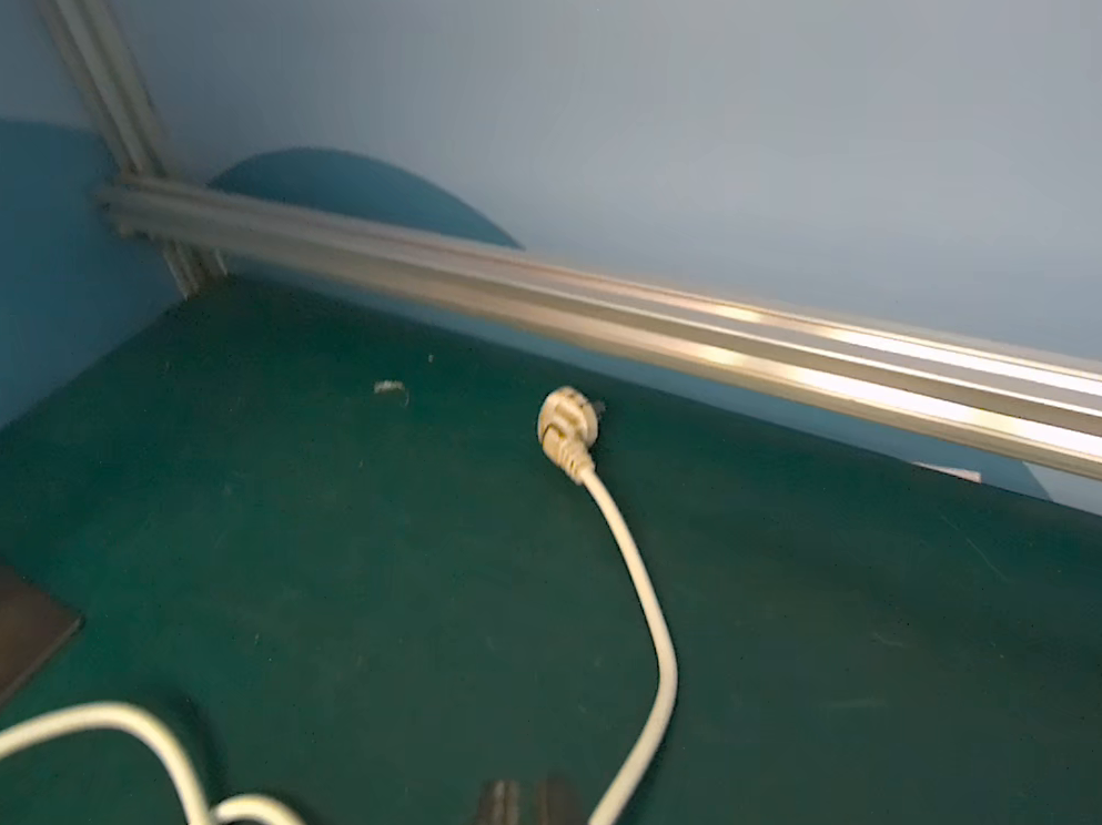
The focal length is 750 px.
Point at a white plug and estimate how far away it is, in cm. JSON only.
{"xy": [566, 429], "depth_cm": 41.8}
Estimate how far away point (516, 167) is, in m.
0.45
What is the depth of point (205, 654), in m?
0.37
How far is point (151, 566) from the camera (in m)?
0.43
